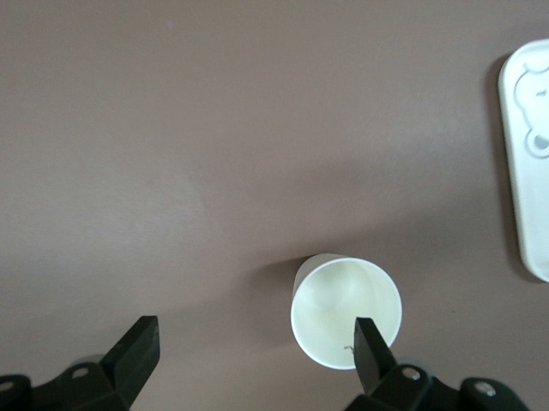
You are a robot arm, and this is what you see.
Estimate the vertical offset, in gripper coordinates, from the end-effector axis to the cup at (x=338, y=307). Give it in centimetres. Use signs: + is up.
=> -4.2
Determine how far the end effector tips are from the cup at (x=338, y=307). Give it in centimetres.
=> 16.0
